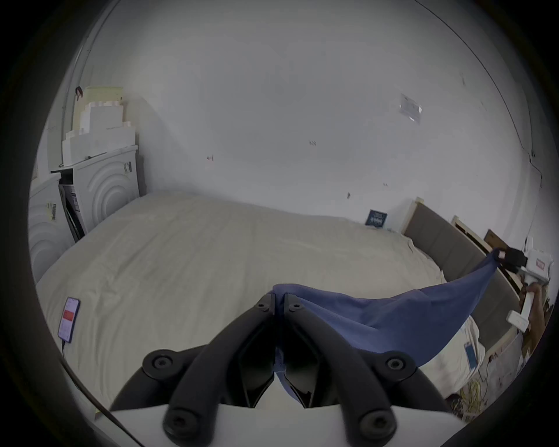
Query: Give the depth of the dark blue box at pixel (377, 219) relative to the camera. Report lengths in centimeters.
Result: 116.9
